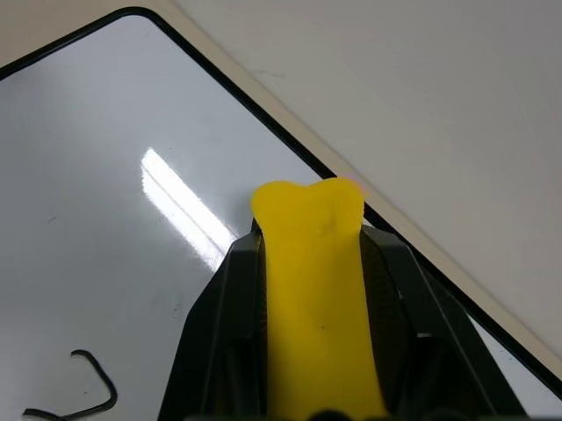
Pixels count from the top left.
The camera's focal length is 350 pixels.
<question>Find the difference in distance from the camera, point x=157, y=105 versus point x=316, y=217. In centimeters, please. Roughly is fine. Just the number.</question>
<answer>3</answer>
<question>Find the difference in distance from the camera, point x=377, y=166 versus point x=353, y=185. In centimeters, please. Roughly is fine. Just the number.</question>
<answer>3</answer>
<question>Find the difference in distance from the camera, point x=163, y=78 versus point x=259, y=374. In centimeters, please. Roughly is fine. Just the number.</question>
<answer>7</answer>
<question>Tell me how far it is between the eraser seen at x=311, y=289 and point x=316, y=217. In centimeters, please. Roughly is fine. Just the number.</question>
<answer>2</answer>
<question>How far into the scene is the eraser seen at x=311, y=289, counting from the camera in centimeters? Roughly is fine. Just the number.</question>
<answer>9</answer>
